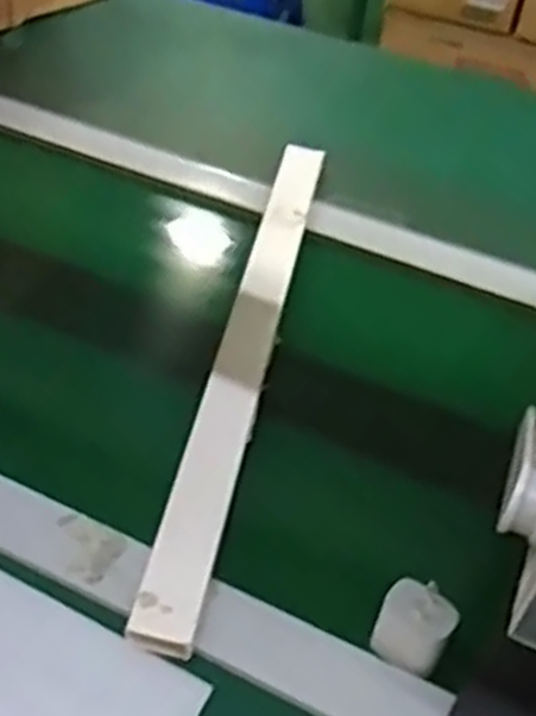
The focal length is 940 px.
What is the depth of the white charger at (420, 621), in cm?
55.8
